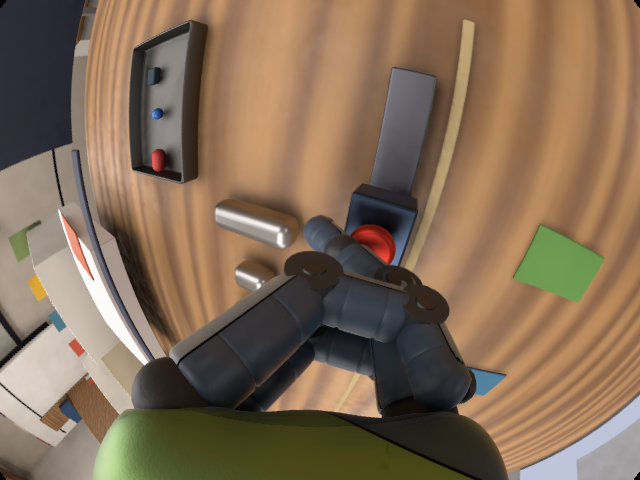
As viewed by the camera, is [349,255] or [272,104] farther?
[272,104]

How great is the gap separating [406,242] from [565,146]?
5.43 inches

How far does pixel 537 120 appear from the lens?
3.65 inches

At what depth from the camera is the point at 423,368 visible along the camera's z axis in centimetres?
4.7

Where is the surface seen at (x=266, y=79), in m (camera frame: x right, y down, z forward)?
(-0.041, -0.122, 0.149)

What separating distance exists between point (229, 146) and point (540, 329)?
1.094 feet

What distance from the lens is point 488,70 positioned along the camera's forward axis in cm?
9.4

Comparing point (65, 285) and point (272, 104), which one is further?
point (65, 285)

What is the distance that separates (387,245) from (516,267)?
0.121 meters

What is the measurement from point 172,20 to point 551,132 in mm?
358

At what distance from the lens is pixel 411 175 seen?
5.27 inches

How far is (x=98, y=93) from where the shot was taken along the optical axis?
23.5 cm

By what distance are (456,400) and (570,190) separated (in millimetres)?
171

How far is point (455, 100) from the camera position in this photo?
4.34 inches

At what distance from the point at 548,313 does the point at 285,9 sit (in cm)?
33.2

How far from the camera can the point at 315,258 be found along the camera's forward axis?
0.072 meters

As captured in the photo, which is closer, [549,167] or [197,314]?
[549,167]

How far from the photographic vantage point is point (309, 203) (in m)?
0.182

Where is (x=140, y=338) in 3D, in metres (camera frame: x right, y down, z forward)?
(-0.253, 0.139, 0.248)

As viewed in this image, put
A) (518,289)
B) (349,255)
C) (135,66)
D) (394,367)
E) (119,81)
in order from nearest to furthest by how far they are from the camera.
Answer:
(394,367) < (349,255) < (518,289) < (135,66) < (119,81)

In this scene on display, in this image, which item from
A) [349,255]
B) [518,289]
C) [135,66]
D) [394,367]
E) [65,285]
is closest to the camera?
[394,367]

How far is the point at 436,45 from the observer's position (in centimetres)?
10.0

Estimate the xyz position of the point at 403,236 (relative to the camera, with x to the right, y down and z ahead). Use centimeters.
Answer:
(4.6, -0.2, 12.6)
